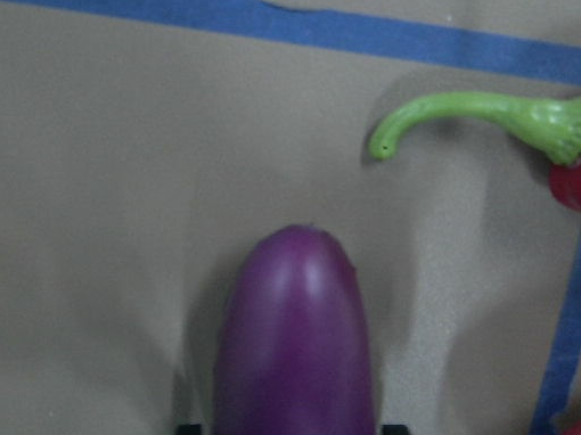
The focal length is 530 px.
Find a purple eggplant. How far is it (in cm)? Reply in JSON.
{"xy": [293, 362], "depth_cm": 12.6}
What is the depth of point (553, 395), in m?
0.165
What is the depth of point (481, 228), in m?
0.155
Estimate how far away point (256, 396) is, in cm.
12.7
